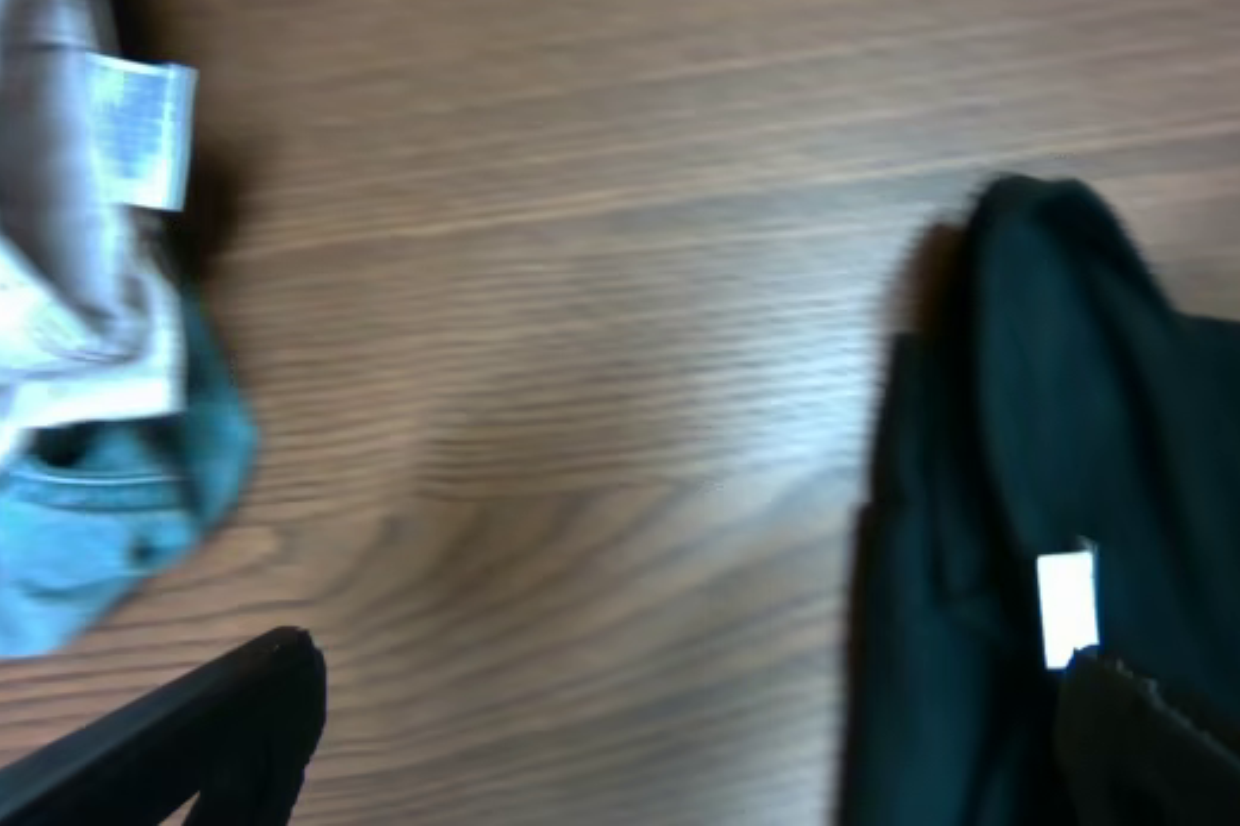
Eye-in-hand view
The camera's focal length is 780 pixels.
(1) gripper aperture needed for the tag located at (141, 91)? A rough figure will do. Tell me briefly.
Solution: Probably around 22 millimeters.
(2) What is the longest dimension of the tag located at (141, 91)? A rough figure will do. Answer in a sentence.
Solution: I'd put the tag located at (141, 91) at 35 millimeters.
